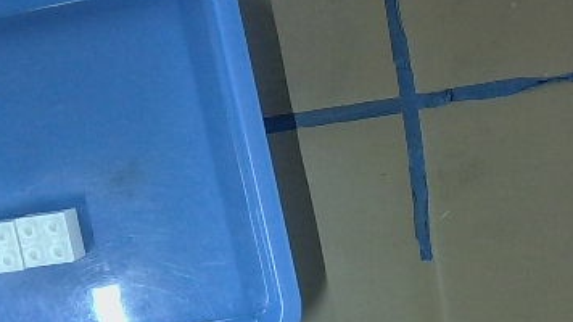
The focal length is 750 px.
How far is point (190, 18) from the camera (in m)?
0.464
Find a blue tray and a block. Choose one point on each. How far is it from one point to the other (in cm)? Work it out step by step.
Blue tray: at (71, 76), depth ≈ 47.3 cm
Block: at (50, 235), depth ≈ 47.3 cm
Gap in the image plane ≈ 10.2 cm
Depth gap = 47.3 - 47.3 = 0.0 cm
Total distance = sqrt(gap in the image plane^2 + depth gap^2) = sqrt(10.2^2 + 0.0^2) = 10.2 cm
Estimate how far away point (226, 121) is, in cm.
47.6
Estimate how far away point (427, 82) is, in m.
0.468
